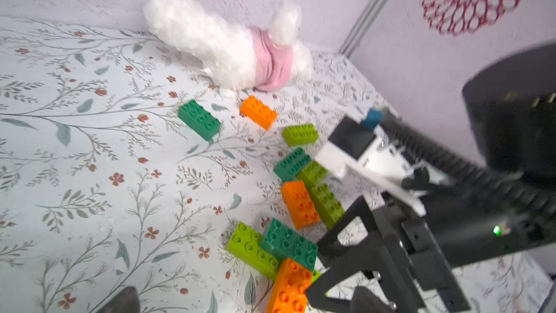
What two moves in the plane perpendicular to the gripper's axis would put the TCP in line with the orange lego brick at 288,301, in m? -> Right by 0.042 meters, then down by 0.127 meters
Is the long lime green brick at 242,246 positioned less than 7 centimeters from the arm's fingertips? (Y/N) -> N
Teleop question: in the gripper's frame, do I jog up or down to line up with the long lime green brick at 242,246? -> Down
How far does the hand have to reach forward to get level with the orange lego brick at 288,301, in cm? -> About 8.5 centimeters
